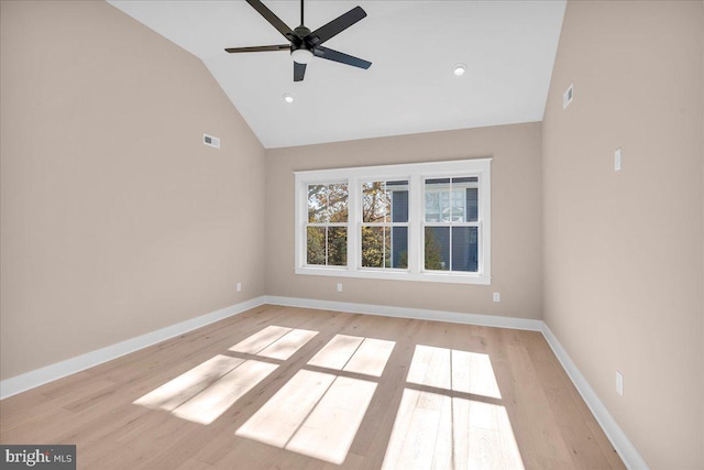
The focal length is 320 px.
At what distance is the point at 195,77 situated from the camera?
395 centimetres

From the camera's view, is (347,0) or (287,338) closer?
(347,0)

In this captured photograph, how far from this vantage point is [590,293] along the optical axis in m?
2.33

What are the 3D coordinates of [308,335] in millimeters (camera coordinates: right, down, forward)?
(-519, 1197, 3791)

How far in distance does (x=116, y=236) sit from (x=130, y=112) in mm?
1255

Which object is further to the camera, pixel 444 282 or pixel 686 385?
pixel 444 282

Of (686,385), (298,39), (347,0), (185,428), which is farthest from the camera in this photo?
(347,0)

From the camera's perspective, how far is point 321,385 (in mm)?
2576

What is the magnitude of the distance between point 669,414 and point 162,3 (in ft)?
15.1

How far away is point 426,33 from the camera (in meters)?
3.20

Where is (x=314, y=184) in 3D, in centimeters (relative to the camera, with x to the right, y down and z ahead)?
(-63, -84, 527)

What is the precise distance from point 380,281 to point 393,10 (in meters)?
3.28

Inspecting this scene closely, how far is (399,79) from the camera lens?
3760 mm

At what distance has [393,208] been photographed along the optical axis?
479 centimetres

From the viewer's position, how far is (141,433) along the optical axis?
1.96 m

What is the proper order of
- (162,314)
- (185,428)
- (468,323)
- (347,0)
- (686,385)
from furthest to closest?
1. (468,323)
2. (162,314)
3. (347,0)
4. (185,428)
5. (686,385)

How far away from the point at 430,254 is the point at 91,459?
12.9 feet

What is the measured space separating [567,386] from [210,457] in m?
2.64

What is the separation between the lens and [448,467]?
1695mm

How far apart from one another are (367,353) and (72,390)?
97.5 inches

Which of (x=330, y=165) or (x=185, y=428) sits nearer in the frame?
(x=185, y=428)

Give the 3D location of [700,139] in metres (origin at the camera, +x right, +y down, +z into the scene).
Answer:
(1.31, -0.36, 1.19)

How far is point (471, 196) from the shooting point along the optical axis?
4.38 metres
